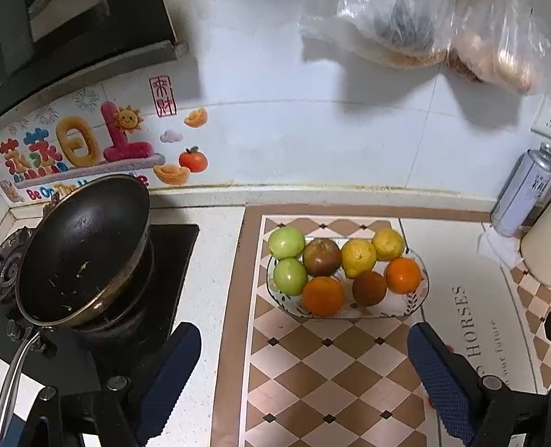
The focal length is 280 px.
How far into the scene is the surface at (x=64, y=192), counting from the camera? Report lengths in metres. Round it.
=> approximately 0.60 metres
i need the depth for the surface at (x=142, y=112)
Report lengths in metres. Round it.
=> approximately 0.47 metres
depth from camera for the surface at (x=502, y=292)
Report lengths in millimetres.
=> approximately 414 millimetres
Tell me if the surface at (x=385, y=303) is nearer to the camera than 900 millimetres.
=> yes
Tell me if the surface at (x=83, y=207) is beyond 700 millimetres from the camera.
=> no
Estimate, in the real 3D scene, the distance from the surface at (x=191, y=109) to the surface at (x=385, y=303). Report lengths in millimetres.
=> approximately 479 millimetres
